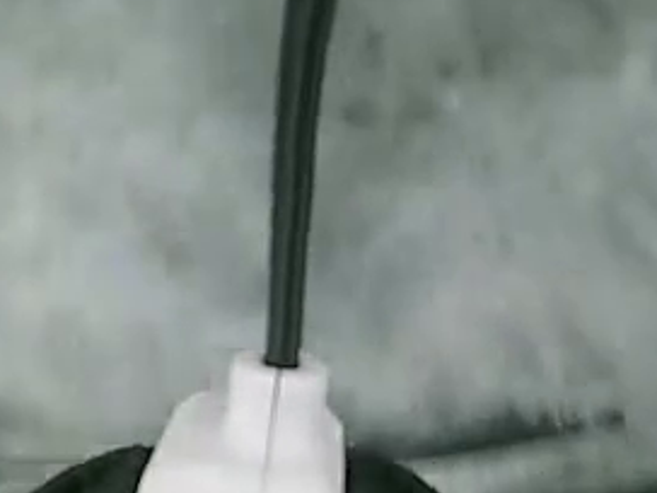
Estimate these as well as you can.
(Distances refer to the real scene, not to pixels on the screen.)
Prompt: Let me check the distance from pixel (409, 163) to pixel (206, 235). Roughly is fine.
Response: 32 millimetres.

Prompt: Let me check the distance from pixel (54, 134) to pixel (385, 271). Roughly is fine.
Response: 52 millimetres.

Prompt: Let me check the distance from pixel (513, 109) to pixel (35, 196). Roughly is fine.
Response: 70 millimetres.

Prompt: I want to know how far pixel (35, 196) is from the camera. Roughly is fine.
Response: 160 millimetres.

